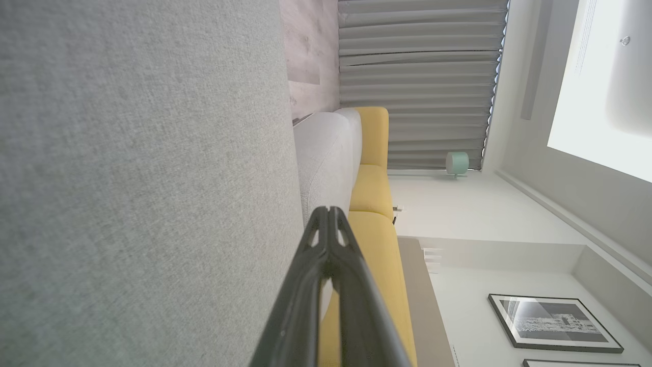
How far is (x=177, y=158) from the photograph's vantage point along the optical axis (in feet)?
0.478

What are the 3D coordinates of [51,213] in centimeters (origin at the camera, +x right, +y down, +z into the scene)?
(-10.3, 0.8, 8.8)

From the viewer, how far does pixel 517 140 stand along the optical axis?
10.137 ft

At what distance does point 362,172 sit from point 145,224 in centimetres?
250.2

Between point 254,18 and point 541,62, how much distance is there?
3714 mm

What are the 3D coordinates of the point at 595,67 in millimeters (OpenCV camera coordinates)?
(2392, -1125, 2051)

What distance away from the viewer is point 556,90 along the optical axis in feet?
8.087

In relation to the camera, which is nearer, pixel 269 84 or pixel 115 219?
pixel 115 219

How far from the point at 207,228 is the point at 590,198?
302.5 cm

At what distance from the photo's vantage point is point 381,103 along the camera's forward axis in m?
3.444

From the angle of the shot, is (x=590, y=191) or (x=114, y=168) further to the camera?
(x=590, y=191)

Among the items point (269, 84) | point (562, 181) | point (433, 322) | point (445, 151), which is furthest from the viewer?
point (445, 151)

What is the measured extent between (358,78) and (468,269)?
268.0cm

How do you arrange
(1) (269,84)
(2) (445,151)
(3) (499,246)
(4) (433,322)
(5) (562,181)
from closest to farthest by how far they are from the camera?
(1) (269,84), (4) (433,322), (3) (499,246), (5) (562,181), (2) (445,151)

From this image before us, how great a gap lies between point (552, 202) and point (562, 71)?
4.367ft

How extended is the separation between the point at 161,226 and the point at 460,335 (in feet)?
6.003

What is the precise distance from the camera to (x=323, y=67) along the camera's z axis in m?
2.337

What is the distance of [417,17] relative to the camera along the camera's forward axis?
118.58 inches

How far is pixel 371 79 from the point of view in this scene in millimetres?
3355

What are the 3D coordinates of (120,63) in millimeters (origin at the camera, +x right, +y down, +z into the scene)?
(-96, -61, 111)

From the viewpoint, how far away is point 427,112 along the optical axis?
3.389m

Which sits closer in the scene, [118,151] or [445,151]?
[118,151]

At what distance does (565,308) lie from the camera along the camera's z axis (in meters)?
1.570
